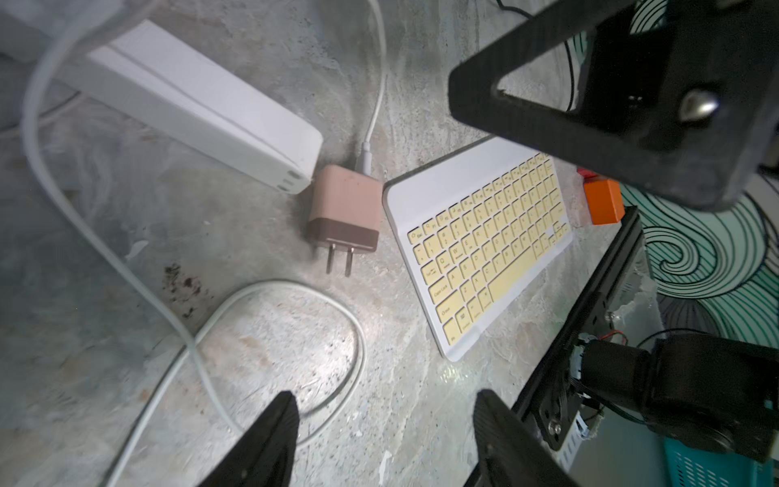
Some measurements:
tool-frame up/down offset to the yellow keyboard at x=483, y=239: 0.022 m down
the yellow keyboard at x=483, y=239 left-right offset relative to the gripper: 0.093 m right
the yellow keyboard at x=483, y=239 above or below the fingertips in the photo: above
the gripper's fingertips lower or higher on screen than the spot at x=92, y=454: higher
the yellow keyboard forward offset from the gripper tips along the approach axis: 0.171 m
